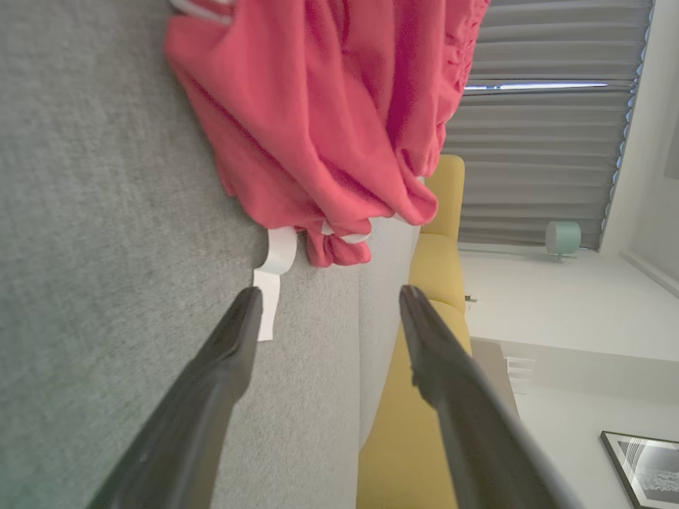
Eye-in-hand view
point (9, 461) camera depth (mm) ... 72
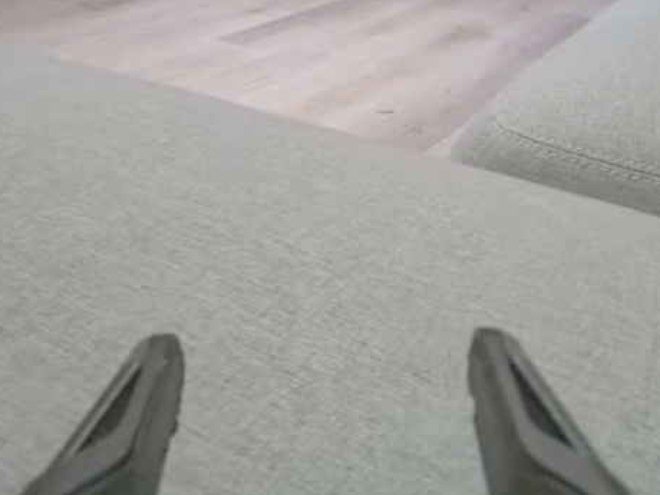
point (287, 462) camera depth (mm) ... 155
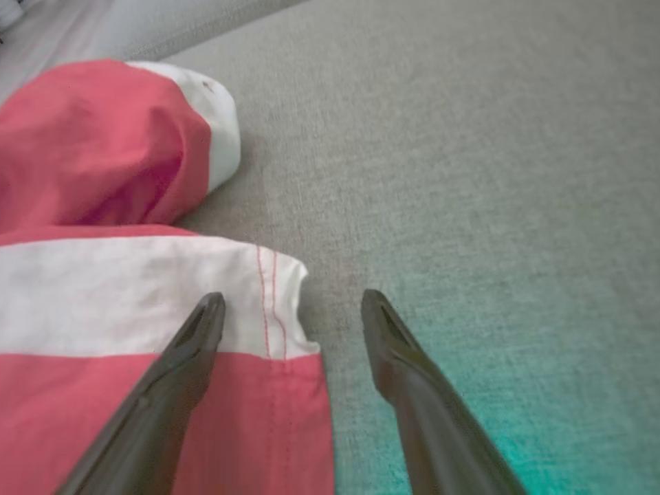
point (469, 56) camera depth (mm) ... 164
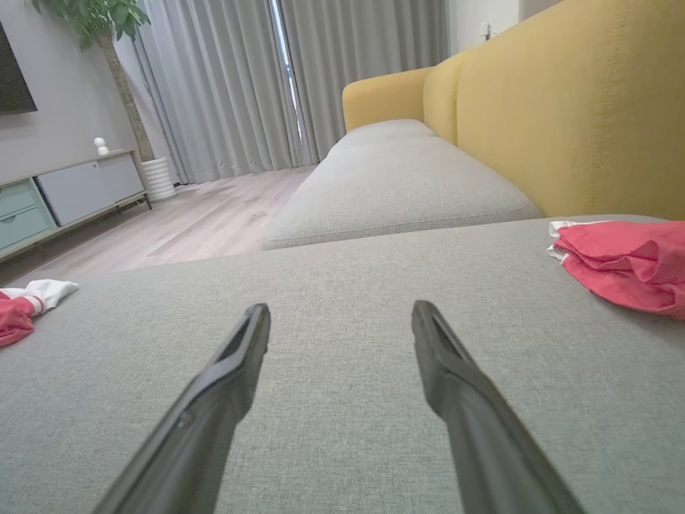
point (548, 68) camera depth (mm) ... 661
